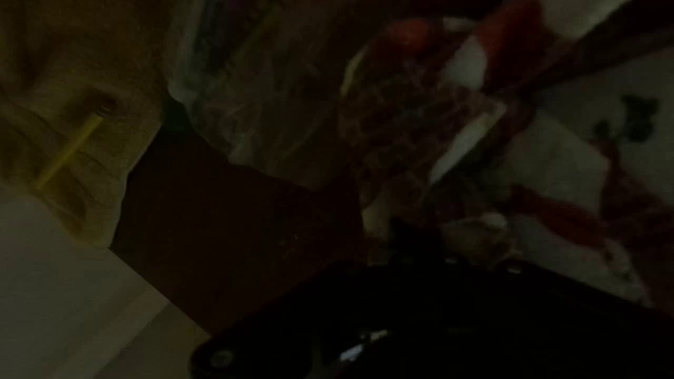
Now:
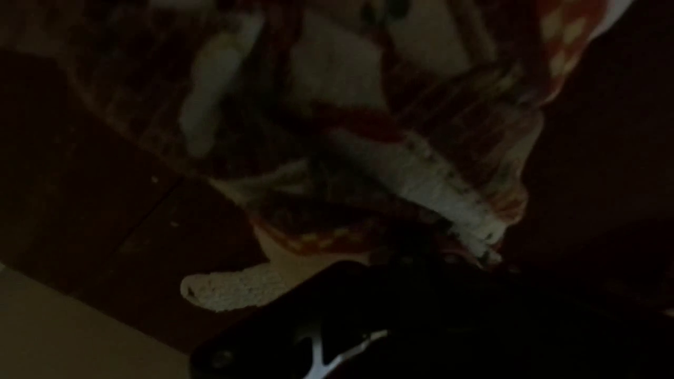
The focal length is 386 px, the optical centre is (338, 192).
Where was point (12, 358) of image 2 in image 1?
out of view
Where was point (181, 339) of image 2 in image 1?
out of view
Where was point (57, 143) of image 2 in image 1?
[279, 245]
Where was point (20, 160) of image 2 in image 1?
[245, 253]
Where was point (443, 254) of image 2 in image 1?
on the gripper
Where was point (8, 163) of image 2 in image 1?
[235, 254]
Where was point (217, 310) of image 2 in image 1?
out of view
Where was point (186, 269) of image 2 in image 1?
hidden
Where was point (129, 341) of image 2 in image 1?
out of view
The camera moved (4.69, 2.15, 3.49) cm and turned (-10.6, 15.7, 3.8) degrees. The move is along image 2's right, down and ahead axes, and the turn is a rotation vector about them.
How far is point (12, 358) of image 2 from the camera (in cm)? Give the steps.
Match in image 1: out of view, so can't triangulate
Depth by eye: about 122.6 cm
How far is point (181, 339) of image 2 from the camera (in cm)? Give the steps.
Match in image 1: out of view, so can't triangulate
Depth by eye: about 38.7 cm
